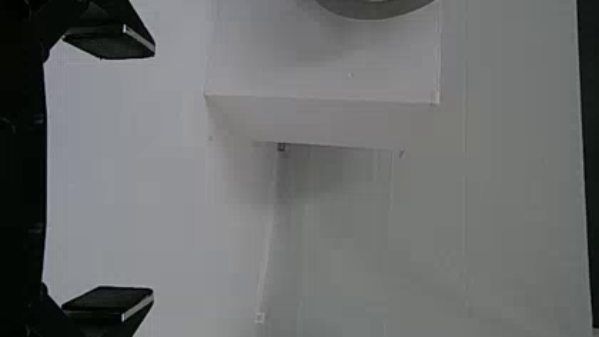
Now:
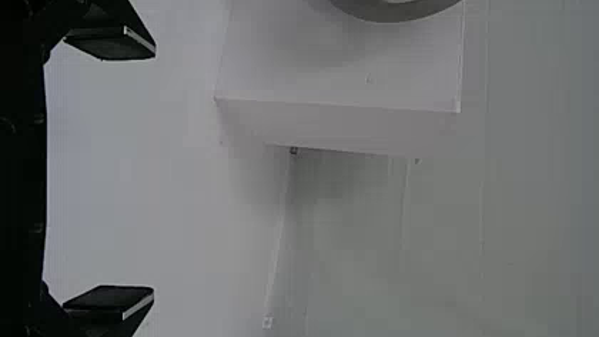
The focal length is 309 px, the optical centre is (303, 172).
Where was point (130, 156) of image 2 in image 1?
[125, 153]
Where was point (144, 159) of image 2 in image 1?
[139, 155]
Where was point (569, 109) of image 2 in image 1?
[542, 100]
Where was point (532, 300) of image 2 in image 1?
[513, 282]
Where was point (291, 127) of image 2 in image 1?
[280, 123]
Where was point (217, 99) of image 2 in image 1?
[207, 96]
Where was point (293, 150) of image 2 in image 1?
[281, 146]
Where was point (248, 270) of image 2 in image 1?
[241, 265]
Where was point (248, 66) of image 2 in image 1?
[237, 64]
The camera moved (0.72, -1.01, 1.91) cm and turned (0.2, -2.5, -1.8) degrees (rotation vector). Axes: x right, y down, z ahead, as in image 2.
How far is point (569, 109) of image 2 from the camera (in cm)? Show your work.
Match in image 1: (542, 100)
Lens distortion: small
Without the rotation = (542, 100) rotated by (-0.2, 2.5, 1.8) degrees = (566, 107)
Parallax in x = 566 - 569 = -3 px, too small to triangulate
Depth by eye ~ 96.5 cm
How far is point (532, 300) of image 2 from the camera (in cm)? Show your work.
Match in image 1: (513, 282)
Lens distortion: small
Without the rotation = (513, 282) rotated by (-0.2, 2.5, 1.8) degrees = (530, 294)
Parallax in y = 294 - 300 = -6 px, too small to triangulate
Depth by eye ~ 88.1 cm
